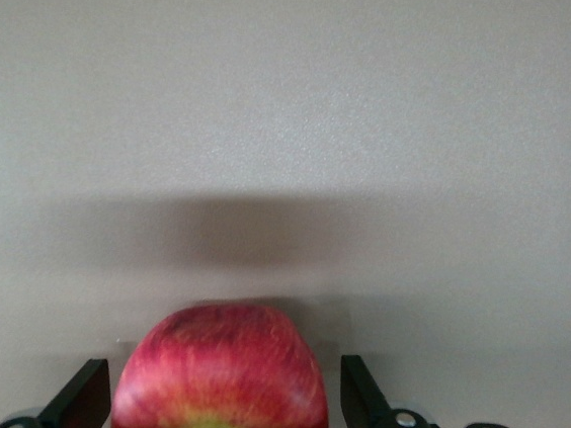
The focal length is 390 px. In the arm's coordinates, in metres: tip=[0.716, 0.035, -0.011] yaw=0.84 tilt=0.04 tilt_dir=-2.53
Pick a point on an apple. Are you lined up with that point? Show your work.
Apple: at (223, 380)
Spot straight below the gripper: (227, 366)
Error right in the picture: about 0.006 m
Error up in the picture: about 0.024 m (as if seen from straight overhead; perspective puts the point's pixel below the landing spot)
Picture right, in the arm's axes = (cos(yaw), sin(yaw)) = (cos(0.84), sin(0.84)) = (0.667, 0.745)
Picture up, in the arm's axes = (-sin(yaw), cos(yaw)) = (-0.745, 0.667)
Move = error right * picture right + error up * picture up = 0.006 * (0.667, 0.745) + 0.024 * (-0.745, 0.667) = (-0.014, 0.020) m
Target = tip + move = (0.716, 0.035) + (-0.014, 0.020) = (0.702, 0.055) m
Distance to move = sqrt((-0.014)^2 + 0.020^2) = 0.024 m
Lined up (within 0.02 m)? 0.024 >= 0.02, so no
